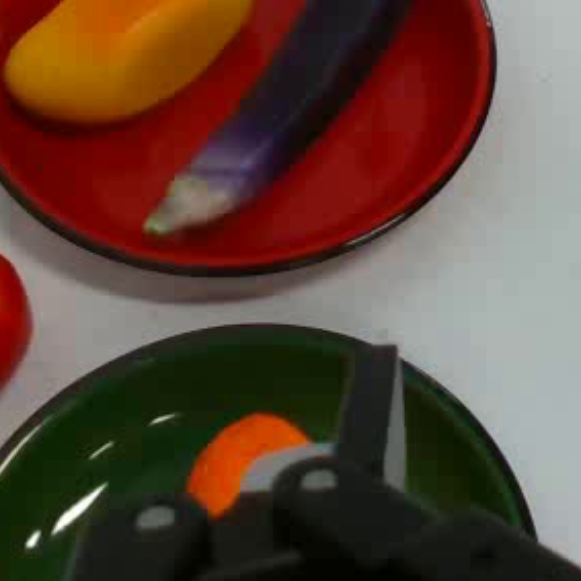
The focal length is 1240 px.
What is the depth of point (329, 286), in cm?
56.5
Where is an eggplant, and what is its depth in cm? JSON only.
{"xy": [350, 19], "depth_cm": 59.3}
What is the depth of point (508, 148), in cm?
61.0
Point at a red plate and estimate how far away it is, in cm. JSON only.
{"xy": [89, 179], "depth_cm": 59.2}
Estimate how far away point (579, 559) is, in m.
0.51
